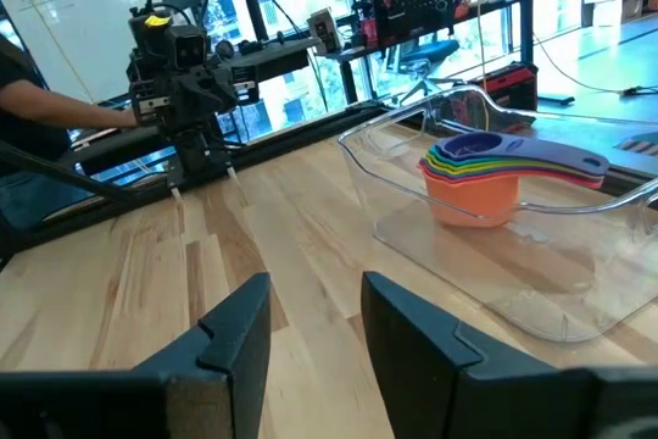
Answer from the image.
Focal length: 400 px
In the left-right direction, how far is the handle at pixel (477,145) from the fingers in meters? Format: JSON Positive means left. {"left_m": -0.167}
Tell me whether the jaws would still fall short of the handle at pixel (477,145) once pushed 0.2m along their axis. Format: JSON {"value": true}
